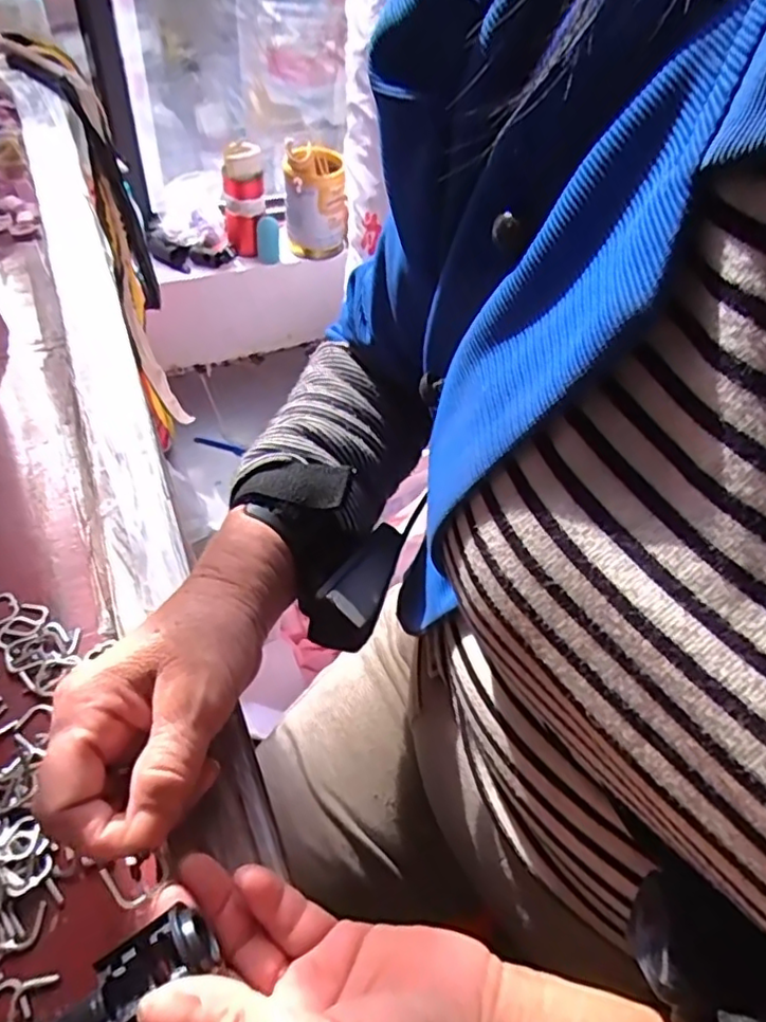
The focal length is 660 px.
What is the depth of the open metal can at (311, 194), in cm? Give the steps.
Edges: (309, 142), (316, 260)
True size ≈ 25.0 cm
Apparent size = √((316 - 309)² + (260 - 142)²) = 118 px
Distance from the camera = focal length × true size / apparent size = 660 × 25.0 / 118 = 139.8 cm
